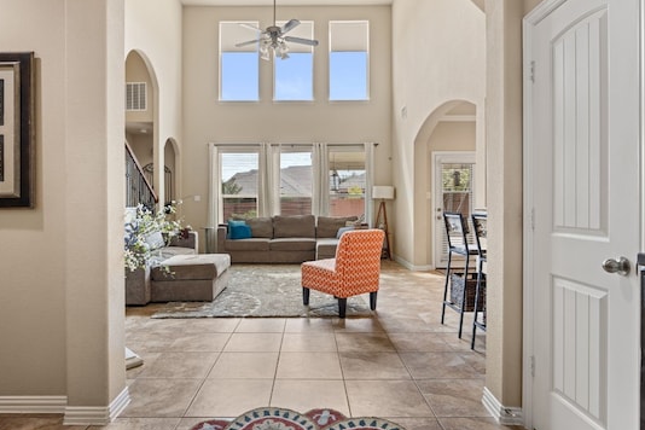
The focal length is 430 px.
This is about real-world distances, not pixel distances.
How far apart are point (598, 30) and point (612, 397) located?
1.37 meters

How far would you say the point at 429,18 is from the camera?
6.46 m

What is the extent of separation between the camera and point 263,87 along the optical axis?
29.3 feet

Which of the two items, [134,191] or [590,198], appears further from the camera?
[134,191]

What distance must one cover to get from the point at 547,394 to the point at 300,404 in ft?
4.03

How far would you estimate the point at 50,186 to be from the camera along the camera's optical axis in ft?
7.24

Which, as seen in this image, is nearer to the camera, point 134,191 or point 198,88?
point 134,191

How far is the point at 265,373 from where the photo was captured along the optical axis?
281 cm

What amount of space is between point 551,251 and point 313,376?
160 cm

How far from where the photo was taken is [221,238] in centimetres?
798

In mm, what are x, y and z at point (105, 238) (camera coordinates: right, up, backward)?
(-1086, -118, -2095)

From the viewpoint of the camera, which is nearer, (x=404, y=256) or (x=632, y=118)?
(x=632, y=118)

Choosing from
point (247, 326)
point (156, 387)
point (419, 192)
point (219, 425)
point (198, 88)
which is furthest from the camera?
point (198, 88)

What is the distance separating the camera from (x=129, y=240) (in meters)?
3.11

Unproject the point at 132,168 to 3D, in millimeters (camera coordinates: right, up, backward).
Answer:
(-2705, 661, -5953)

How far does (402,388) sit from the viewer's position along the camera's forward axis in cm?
262

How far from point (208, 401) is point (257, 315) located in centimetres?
178

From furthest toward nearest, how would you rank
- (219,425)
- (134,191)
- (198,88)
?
(198,88) → (134,191) → (219,425)

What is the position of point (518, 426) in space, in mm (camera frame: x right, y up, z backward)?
(967, -1049, -2192)

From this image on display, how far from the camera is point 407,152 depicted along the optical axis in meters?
7.61

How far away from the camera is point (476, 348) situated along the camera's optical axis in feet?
11.0

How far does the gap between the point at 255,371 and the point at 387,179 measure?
6660mm

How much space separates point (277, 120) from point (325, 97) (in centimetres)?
112
